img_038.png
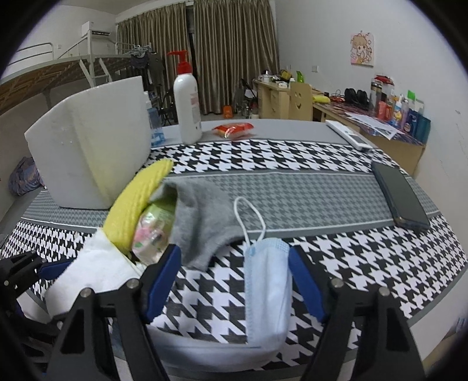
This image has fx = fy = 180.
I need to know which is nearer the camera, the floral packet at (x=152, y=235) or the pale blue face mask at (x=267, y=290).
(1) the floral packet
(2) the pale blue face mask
2

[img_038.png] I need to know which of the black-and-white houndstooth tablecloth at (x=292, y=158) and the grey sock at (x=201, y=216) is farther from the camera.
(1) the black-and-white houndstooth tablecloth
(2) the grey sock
1

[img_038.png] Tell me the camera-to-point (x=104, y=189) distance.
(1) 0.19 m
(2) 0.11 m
1

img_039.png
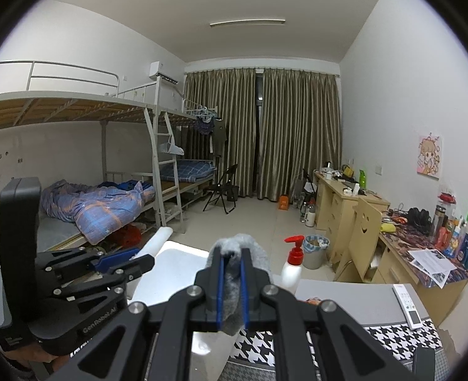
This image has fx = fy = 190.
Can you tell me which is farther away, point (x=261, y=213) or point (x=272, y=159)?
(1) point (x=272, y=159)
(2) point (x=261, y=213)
1

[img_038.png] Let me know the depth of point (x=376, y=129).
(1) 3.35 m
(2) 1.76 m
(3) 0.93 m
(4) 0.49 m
4

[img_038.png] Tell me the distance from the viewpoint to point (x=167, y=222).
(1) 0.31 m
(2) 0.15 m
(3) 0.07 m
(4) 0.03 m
2

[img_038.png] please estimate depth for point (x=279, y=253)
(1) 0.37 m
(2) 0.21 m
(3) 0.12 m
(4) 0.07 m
3

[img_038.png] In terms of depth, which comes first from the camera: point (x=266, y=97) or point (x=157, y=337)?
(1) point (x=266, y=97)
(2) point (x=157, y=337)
2

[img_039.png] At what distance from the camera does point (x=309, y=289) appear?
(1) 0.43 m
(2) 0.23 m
1

